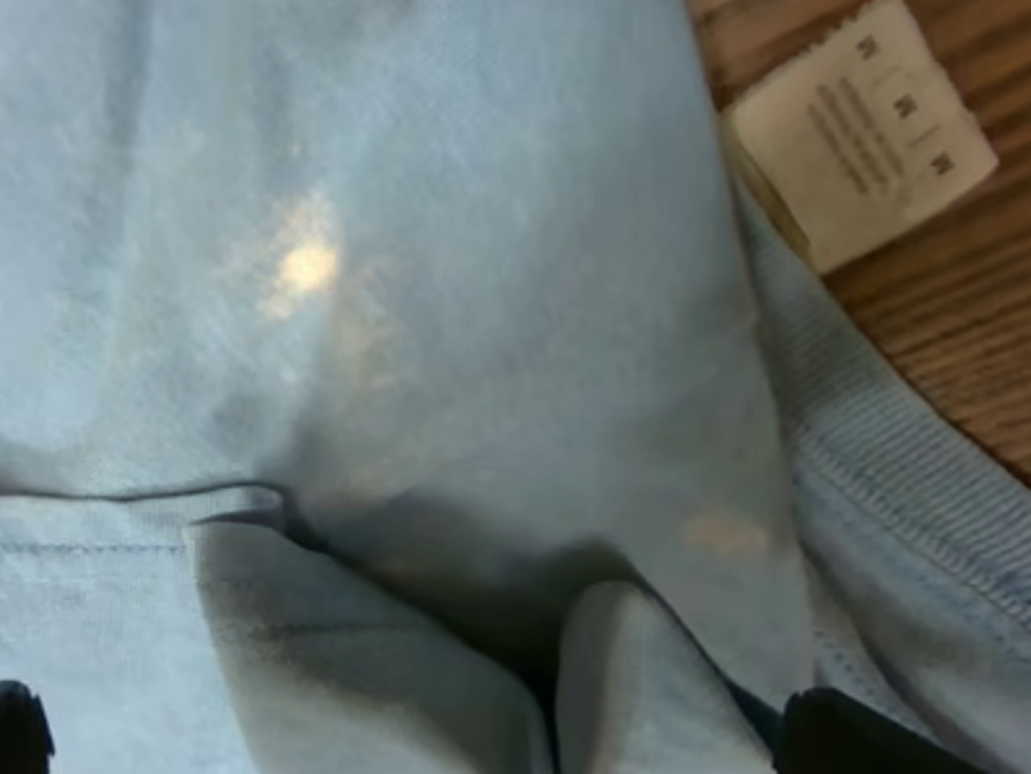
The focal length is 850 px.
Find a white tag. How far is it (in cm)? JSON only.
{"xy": [860, 141], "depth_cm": 10.9}
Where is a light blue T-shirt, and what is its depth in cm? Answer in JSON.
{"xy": [253, 385], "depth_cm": 14.4}
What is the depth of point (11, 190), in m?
0.140
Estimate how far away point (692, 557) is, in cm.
13.7
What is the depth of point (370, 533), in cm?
15.2
